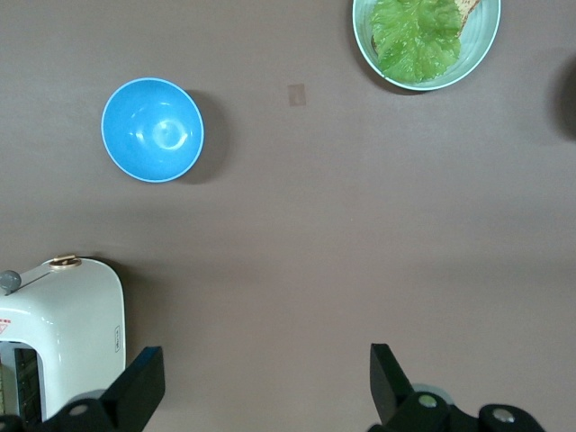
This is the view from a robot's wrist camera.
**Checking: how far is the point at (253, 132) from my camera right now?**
Roughly 0.510 metres

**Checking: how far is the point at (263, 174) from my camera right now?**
Roughly 0.521 metres

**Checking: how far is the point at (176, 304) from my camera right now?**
Roughly 0.558 metres

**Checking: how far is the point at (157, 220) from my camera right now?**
Roughly 0.533 metres

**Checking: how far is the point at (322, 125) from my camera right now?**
Roughly 0.508 metres

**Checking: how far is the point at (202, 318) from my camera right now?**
Roughly 0.563 metres

